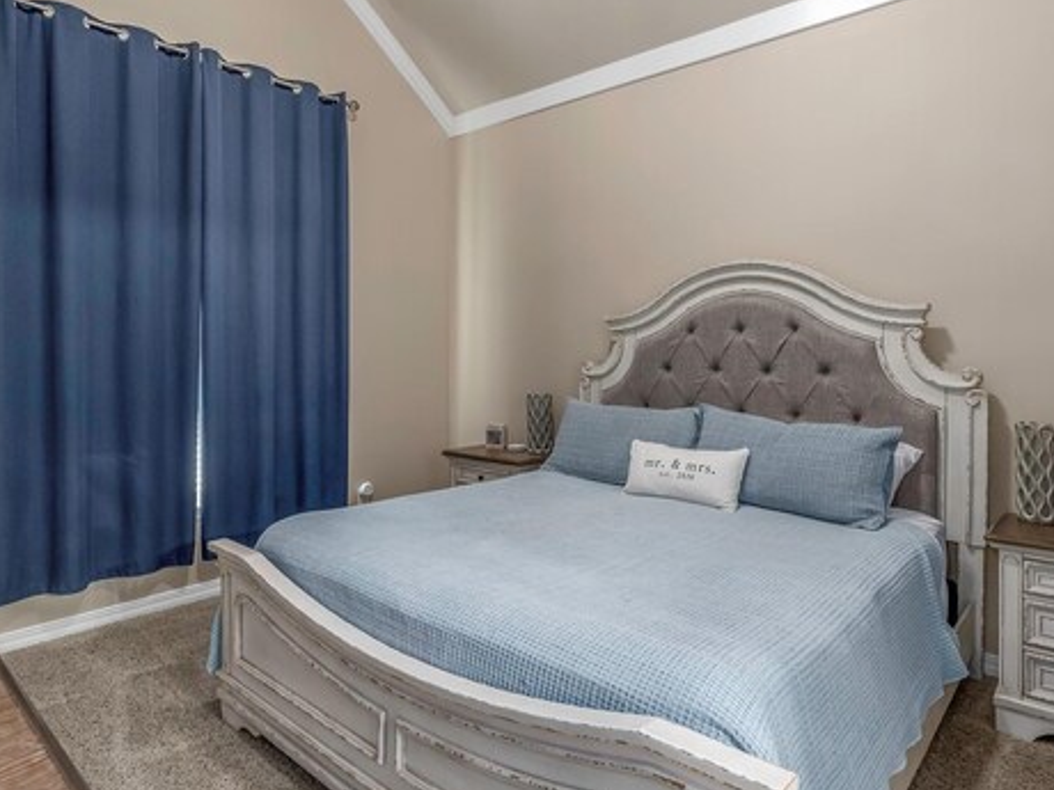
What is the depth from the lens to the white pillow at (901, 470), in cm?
241.9
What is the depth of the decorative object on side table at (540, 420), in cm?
358.6
